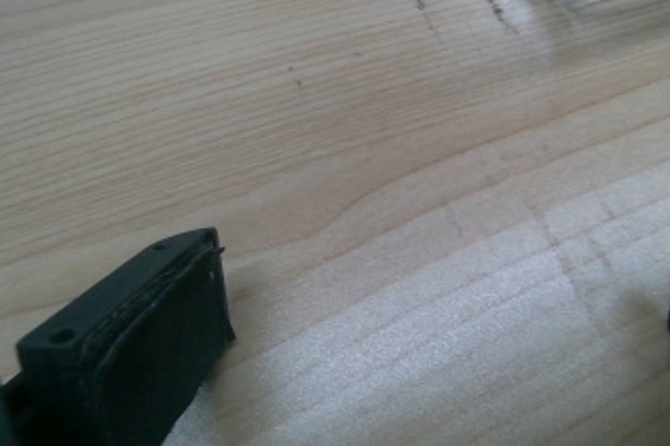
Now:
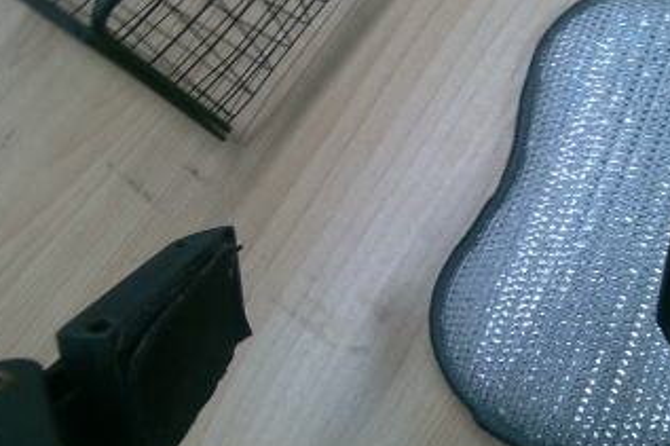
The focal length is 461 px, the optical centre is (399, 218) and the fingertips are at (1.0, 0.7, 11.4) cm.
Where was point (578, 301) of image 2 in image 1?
out of view
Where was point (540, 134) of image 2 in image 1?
out of view
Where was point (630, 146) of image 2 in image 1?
out of view
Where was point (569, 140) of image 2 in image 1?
out of view
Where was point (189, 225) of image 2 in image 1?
[460, 57]
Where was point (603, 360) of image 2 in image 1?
out of view
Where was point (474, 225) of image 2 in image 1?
out of view
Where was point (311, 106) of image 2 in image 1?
out of view
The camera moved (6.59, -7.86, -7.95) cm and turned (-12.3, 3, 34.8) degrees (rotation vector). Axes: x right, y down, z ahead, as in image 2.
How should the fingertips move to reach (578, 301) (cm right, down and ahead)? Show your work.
In image 1: out of view, so can't triangulate
Depth ~ 16.6 cm
Right of the camera = (x - centre x) * depth / focal length = (578 - 399) * 16.6 / 461 = 6.4 cm
Down from the camera = (y - centre y) * depth / focal length = (301 - 218) * 16.6 / 461 = 3.0 cm
From the fingertips = (right, down, depth) - fingertips = (6.4, 3.0, 16.6) - (1.0, 0.7, 11.4) = (5.4, 2.3, 5.2) cm
If I closed now, would that point be between the fingertips? no
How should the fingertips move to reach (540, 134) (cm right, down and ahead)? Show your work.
In image 1: out of view, so can't triangulate
Depth ~ 18.2 cm
Right of the camera = (x - centre x) * depth / focal length = (540 - 399) * 18.2 / 461 = 5.6 cm
Down from the camera = (y - centre y) * depth / focal length = (134 - 218) * 18.2 / 461 = -3.3 cm
From the fingertips = (right, down, depth) - fingertips = (5.6, -3.3, 18.2) - (1.0, 0.7, 11.4) = (4.6, -4.0, 6.8) cm
If I closed now, would that point be between the fingertips? no
